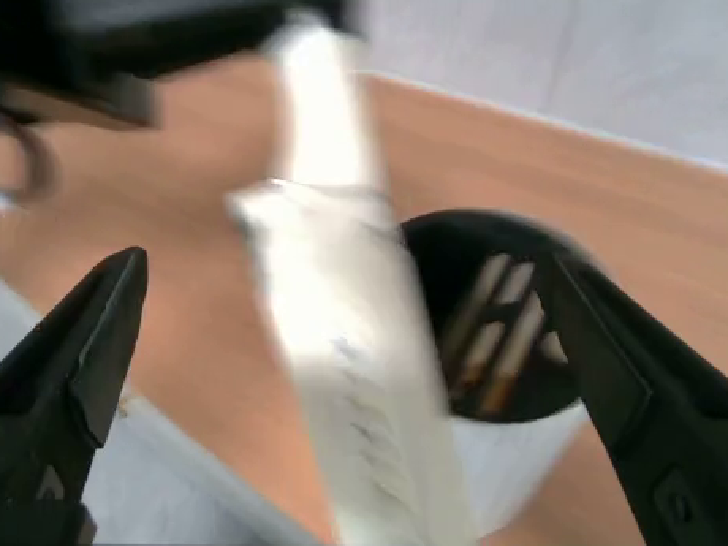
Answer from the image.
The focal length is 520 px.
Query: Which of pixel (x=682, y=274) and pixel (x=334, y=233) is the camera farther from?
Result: pixel (x=682, y=274)
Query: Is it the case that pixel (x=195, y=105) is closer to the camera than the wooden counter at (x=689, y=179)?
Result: no
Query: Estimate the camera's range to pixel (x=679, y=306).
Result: around 52.2 cm
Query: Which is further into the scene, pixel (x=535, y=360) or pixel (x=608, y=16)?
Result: pixel (x=608, y=16)
